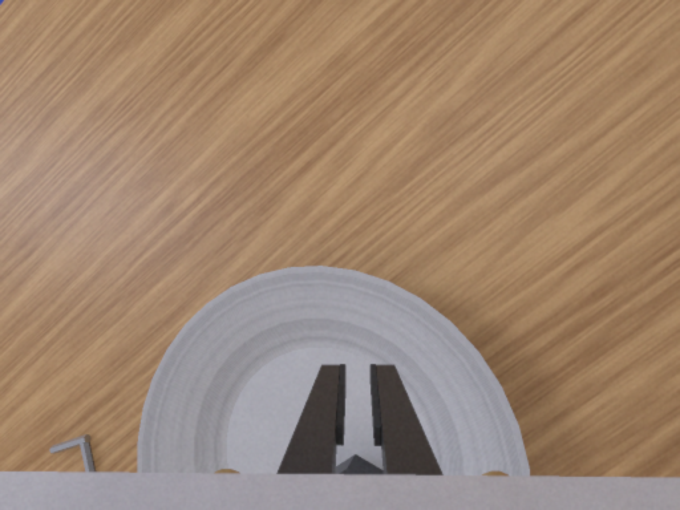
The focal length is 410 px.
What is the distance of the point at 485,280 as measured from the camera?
7.51 inches

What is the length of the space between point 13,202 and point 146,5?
15.6cm

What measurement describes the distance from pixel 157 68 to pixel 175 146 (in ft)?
0.18

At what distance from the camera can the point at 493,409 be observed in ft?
0.55

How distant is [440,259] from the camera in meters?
0.20

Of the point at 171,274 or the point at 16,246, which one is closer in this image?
the point at 171,274

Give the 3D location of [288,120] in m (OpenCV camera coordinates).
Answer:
(-0.028, -0.074, 0.225)

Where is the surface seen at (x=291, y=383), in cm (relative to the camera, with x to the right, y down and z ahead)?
(-2.5, 6.5, 20.6)

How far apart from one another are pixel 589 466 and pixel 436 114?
17.3 cm

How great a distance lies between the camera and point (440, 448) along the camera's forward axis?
0.18 meters

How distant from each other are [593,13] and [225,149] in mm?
196

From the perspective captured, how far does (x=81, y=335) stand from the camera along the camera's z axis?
0.25 metres

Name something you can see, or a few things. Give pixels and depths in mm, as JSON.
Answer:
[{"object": "hex key", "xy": [85, 450], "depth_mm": 234}, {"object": "plate", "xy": [276, 356], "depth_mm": 209}]

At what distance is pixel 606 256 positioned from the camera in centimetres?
17.9

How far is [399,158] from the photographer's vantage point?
20.7cm

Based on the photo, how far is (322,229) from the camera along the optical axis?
21.4 centimetres

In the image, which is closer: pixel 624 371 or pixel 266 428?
pixel 624 371

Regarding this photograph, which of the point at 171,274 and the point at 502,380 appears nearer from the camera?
the point at 502,380
